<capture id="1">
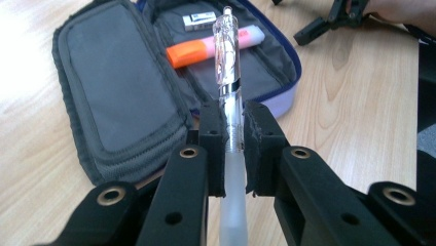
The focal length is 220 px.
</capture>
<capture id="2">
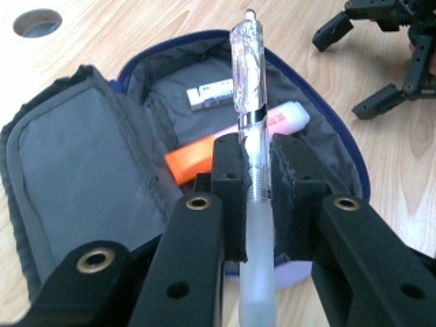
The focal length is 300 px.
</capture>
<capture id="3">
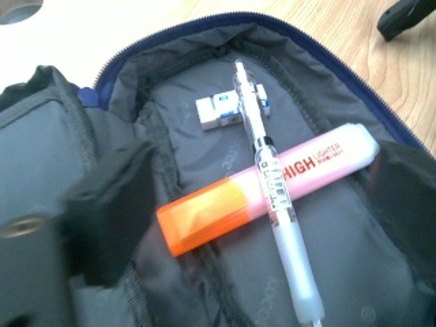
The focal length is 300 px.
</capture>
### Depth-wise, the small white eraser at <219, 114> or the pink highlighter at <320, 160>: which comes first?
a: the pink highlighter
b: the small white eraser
a

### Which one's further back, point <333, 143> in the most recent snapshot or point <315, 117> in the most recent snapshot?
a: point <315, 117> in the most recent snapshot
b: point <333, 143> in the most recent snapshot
a

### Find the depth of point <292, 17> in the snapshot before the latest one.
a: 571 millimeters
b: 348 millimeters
b

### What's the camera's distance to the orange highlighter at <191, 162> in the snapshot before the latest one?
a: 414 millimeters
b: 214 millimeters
b

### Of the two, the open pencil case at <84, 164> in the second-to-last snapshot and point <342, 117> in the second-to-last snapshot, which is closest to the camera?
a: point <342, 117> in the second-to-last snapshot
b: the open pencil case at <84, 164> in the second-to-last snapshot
b

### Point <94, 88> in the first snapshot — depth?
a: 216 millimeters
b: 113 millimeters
a

